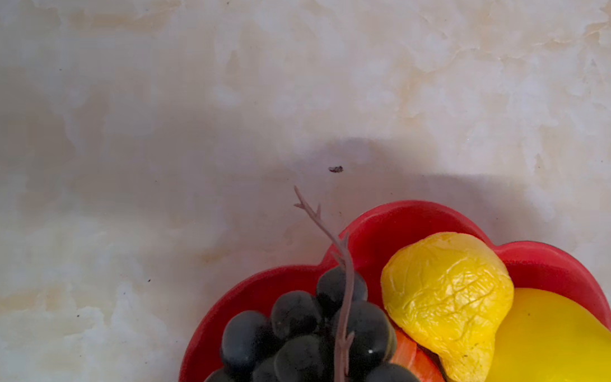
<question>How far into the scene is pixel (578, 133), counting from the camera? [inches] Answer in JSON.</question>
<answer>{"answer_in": 9.7}</answer>
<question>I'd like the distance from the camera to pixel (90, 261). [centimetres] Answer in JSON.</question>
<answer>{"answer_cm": 20.3}</answer>
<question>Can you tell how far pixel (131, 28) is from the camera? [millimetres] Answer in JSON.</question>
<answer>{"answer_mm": 220}</answer>
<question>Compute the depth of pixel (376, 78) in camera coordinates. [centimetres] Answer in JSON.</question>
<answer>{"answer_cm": 23.4}</answer>
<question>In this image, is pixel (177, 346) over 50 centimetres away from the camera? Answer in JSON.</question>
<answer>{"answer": false}</answer>
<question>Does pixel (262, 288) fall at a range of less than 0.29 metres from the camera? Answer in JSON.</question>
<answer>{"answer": true}</answer>
